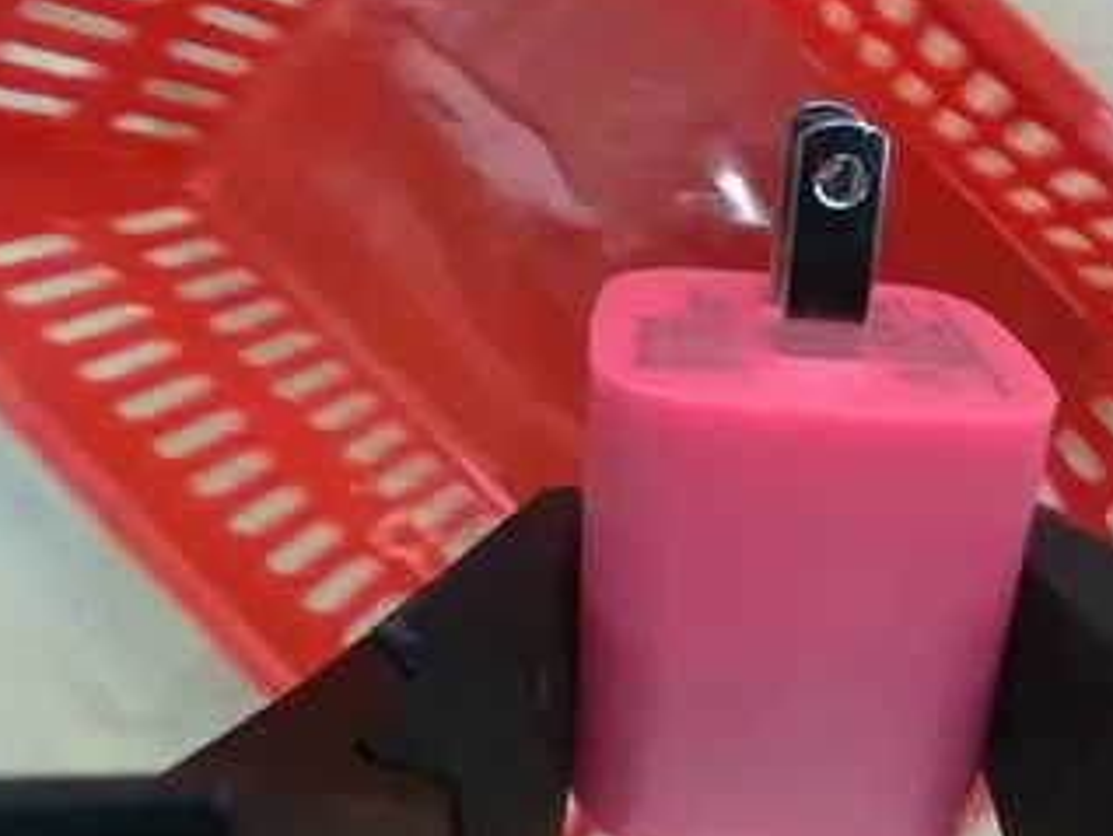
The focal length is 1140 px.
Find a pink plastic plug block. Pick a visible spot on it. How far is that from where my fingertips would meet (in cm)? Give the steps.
Where the fingertips would meet: pixel (790, 547), depth ≈ 10.9 cm
Pink plastic plug block: pixel (799, 571), depth ≈ 8.6 cm
Forward = object depth - fingertip depth = 8.6 - 10.9 = -2.3 cm
Right of the fingertips ≈ -0.2 cm
Down from the fingertips ≈ -0.2 cm
Distance = √(forward² + right² + down²) = √((-2.3)² + (-0.2)² + (-0.2)²) = 2.3 cm
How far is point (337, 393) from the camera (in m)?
0.18
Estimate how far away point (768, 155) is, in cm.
17.1
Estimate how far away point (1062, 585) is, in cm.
8.6
